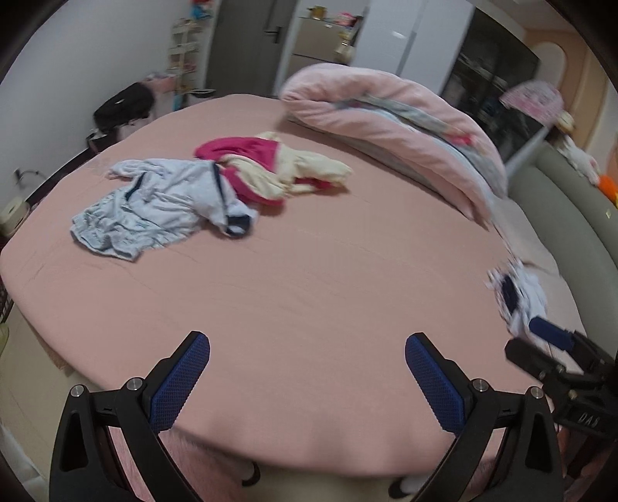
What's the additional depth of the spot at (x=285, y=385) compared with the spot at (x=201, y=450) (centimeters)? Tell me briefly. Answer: By about 8.0cm.
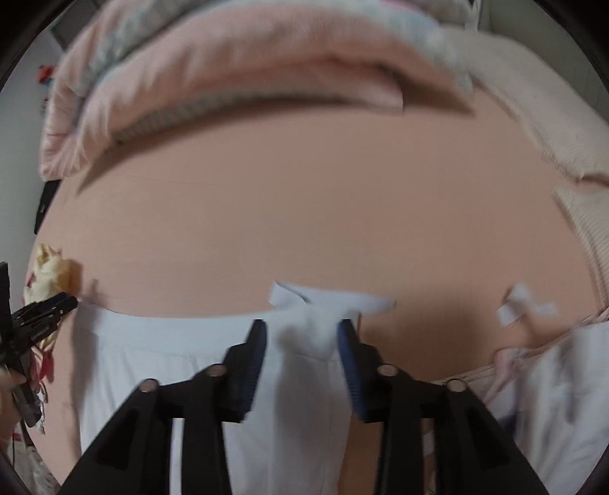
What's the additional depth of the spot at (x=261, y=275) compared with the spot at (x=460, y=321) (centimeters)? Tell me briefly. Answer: By about 5.2cm.
